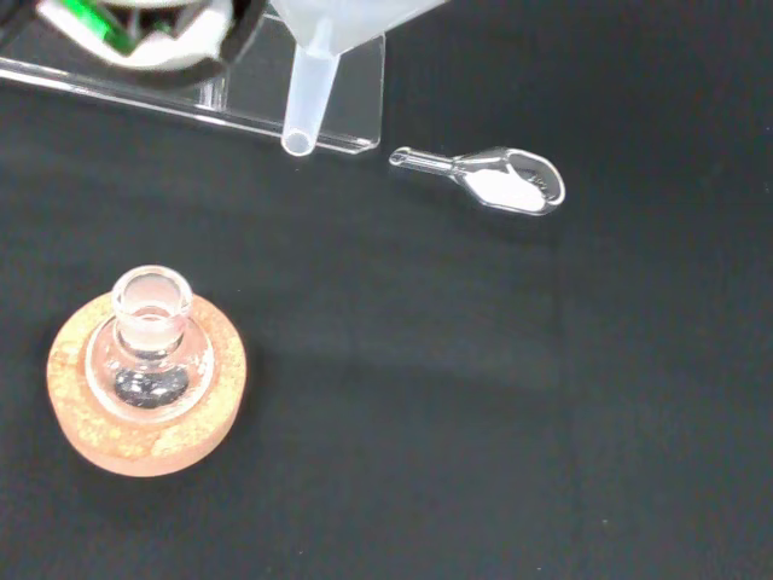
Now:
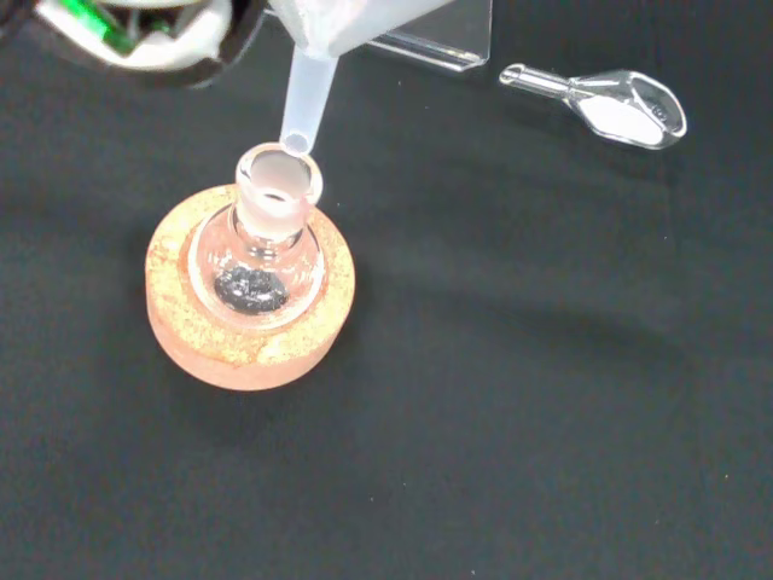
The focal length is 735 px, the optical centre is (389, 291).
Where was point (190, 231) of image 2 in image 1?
[87, 336]
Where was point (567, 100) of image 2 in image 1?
[453, 177]
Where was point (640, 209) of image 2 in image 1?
[523, 273]
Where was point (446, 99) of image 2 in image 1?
[340, 183]
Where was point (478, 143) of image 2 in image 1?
[371, 222]
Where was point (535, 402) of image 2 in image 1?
[424, 464]
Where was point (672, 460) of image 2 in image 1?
[552, 508]
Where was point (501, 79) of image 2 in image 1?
[391, 161]
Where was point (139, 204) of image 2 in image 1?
[47, 307]
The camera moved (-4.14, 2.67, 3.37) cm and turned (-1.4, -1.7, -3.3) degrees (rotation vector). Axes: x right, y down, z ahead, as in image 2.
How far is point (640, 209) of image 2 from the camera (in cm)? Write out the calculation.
Same point in image 1: (523, 273)
Lens distortion: small
Corrected for the turn = (523, 273) rotated by (1.4, 1.7, 3.3) degrees = (547, 263)
Disparity in x = 547 - 640 = -93 px
Pixels from centre = 547 - 389 = 158 px
Depth = (focal length * move right - pixels from centre * move ahead) / disparity = (735 * (-4.14) - 158 * 3.37) / (-93) = (-3042.9 - 532.46) / (-93) = -3575.36 / (-93) = 38.4 cm
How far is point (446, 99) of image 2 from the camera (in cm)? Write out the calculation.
Same point in image 1: (340, 183)
Lens distortion: small
Corrected for the turn = (340, 183) rotated by (1.4, 1.7, 3.3) degrees = (369, 163)
Disparity in x = 369 - 446 = -77 px
Pixels from centre = 369 - 389 = -20 px
Depth = (focal length * move right - pixels from centre * move ahead) / disparity = (735 * (-4.14) - (-20) * 3.37) / (-77) = (-3042.9 - (-67.4)) / (-77) = -2975.5 / (-77) = 38.6 cm
